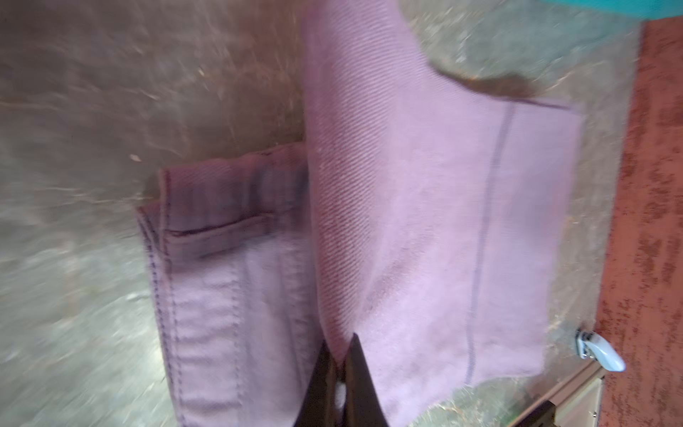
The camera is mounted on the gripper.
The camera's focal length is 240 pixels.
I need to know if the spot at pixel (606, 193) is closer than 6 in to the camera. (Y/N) N.
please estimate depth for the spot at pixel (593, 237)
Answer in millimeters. 376 mm.
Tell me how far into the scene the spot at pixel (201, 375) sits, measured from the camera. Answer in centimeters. 12.7 cm.
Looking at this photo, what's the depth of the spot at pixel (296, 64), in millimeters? 152 mm.
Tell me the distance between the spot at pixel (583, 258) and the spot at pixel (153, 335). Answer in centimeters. 54.1 cm.
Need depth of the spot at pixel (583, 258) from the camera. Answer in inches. 14.7 in.
